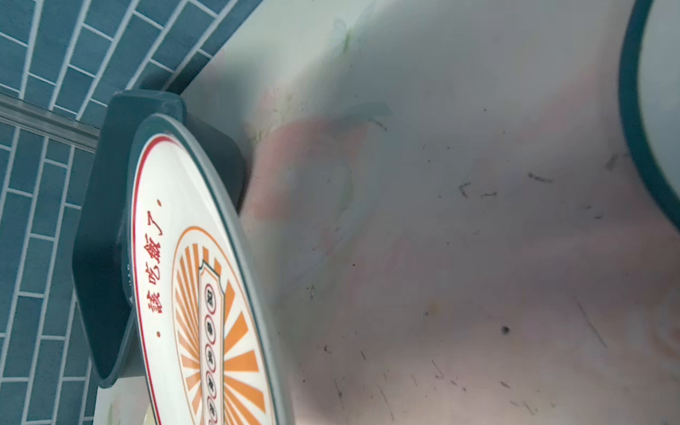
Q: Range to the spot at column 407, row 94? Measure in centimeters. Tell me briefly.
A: 22.6 cm.
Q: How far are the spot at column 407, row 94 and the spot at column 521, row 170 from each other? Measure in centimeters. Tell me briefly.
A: About 8.1 cm.
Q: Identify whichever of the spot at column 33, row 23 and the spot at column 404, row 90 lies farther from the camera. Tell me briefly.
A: That would be the spot at column 33, row 23.
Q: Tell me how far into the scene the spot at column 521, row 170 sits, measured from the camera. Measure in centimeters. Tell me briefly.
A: Close to 17.2 cm.
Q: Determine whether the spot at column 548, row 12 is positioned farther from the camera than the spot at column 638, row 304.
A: Yes
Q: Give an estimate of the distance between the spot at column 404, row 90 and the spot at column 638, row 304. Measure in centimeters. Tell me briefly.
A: Somewhere around 14.8 cm.
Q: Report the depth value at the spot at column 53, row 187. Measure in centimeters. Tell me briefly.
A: 59.2 cm from the camera.
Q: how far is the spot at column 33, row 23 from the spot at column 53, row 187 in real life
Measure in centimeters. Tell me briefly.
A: Approximately 26.7 cm.
